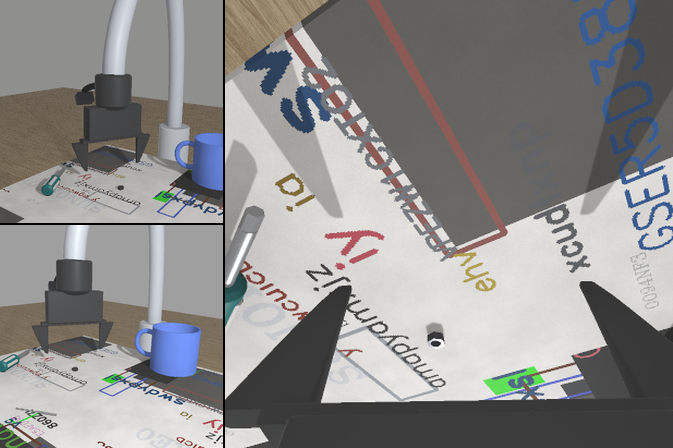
Compared with the surface at (326, 244), is the nut at (435, 340) closer to the camera? Answer yes or no.
no

How long would a straight line from the nut at (435, 340) to the surface at (649, 305) be, in cm? Digits only.
12.8

What distance is the surface at (649, 305) from the camera at, in cm? Digits only.
19.4

